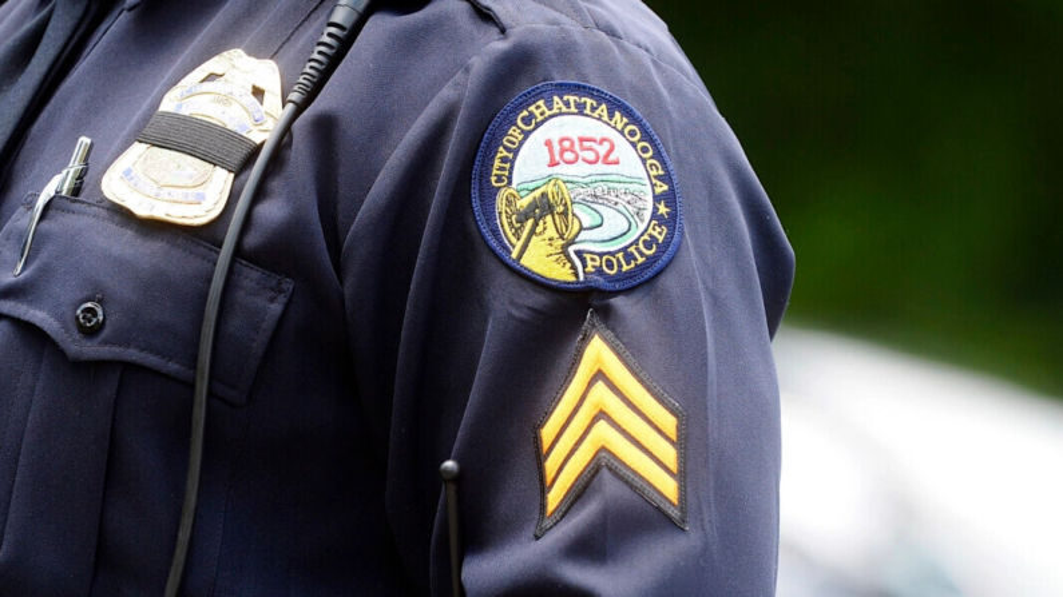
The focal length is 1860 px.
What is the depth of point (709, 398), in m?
0.716
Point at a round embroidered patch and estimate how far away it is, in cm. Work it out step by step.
Pixel: (576, 190)
Edge pixels: (502, 112), (657, 270)
Size in pixels = √((657 - 502)² + (270 - 112)²) = 221 px
Actual size ≈ 8.7 cm
Distance from the camera = focal length × actual size / size in pixels = 1860 × 8.7 / 221 = 73.2 cm
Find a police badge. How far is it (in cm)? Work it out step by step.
Pixel: (198, 140)
Edge pixels: (134, 213), (269, 60)
Size in pixels = √((269 - 134)² + (213 - 60)²) = 204 px
Actual size ≈ 8.4 cm
Distance from the camera = focal length × actual size / size in pixels = 1860 × 8.4 / 204 = 76.6 cm
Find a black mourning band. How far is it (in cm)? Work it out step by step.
Pixel: (198, 139)
Edge pixels: (146, 126), (253, 154)
Size in pixels = √((253 - 146)² + (154 - 126)²) = 111 px
Actual size ≈ 4.6 cm
Distance from the camera = focal length × actual size / size in pixels = 1860 × 4.6 / 111 = 77.1 cm
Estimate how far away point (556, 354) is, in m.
0.717
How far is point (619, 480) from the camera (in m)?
0.703
